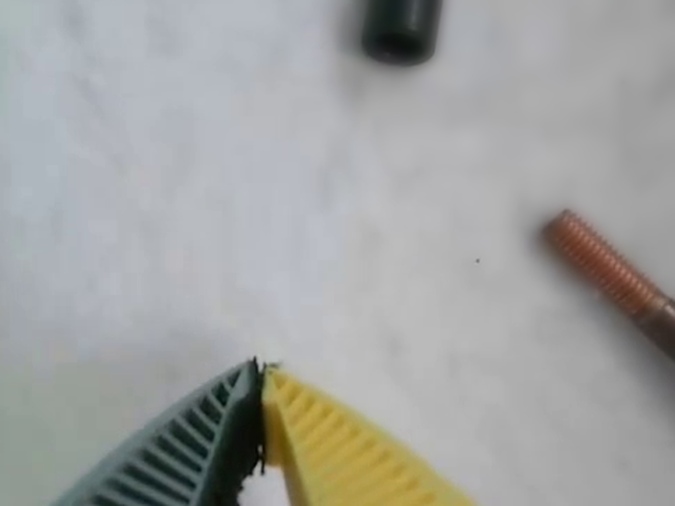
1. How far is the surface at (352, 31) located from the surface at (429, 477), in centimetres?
The distance is about 11.6 cm.
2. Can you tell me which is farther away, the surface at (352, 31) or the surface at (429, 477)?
Farther: the surface at (352, 31)
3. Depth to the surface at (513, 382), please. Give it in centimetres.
It's 15.2 cm away.
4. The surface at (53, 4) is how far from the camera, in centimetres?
The depth is 16.6 cm.
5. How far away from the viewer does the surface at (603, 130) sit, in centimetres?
16.4 cm or so.
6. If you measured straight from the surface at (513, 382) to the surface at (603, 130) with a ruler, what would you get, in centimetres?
I'd say 6.7 cm.
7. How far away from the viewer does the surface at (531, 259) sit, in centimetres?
Close to 15.8 cm.
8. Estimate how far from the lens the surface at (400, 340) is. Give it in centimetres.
Around 15.4 cm.
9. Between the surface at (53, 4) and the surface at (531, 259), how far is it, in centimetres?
roughly 14.1 cm
